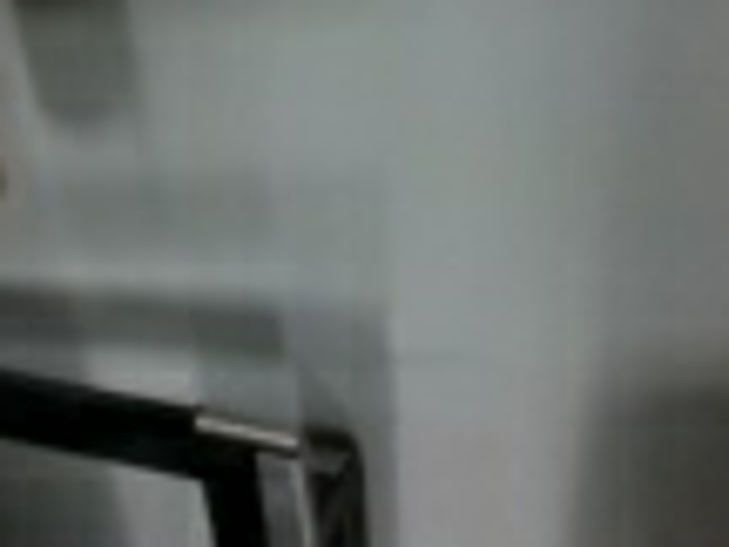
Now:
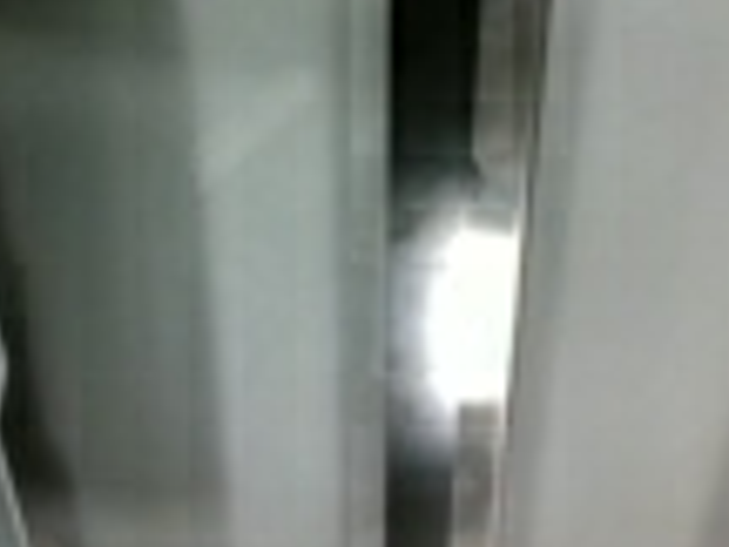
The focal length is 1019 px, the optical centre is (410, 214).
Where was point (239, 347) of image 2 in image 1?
out of view
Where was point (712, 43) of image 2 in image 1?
[488, 440]
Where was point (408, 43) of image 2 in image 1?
[226, 511]
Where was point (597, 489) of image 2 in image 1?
out of view
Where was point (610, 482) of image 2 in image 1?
out of view
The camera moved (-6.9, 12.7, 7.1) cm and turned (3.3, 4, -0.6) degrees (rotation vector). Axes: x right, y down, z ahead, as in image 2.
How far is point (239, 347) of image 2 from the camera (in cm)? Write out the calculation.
In image 1: out of view, so can't triangulate
Estimated depth ~ 29.4 cm
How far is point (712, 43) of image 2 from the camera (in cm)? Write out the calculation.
In image 1: (488, 440)
Lens distortion: small
With the camera's turn undone = (488, 440) rotated by (-3.3, -4, 0.6) degrees = (415, 502)
Disparity in y = 502 - 43 = 459 px
Pixels from centre = 502 - 214 = 288 px
Depth = (focal length * move down - pixels from centre * move ahead) / disparity = (1019 * 12.7 - 288 * 7.1) / 459 = (12941.3 - 2044.8) / 459 = 10896.5 / 459 = 23.7 cm
